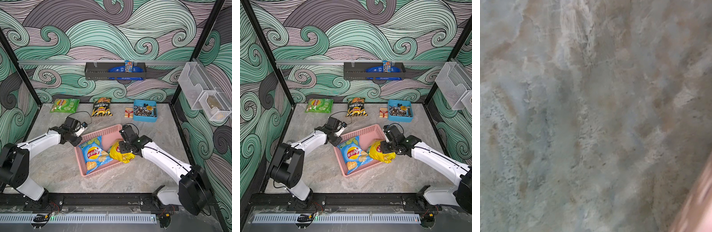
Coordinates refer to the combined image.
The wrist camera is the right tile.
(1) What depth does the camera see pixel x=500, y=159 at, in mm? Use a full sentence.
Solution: The z-distance from the camera to pixel x=500, y=159 is 175 millimetres.
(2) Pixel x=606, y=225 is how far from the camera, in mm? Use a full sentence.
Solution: The camera sees pixel x=606, y=225 at a depth of 158 millimetres.
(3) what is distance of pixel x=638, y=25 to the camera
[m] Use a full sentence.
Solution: Pixel x=638, y=25 lies at roughly 0.150 metres from the camera.
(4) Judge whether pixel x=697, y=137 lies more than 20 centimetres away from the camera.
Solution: No
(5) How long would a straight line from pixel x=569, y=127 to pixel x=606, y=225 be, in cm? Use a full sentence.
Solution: A string stretched from pixel x=569, y=127 to pixel x=606, y=225 would measure 5.2 centimetres.
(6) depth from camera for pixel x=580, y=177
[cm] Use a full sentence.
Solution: Pixel x=580, y=177 sits 16.2 centimetres from the camera.
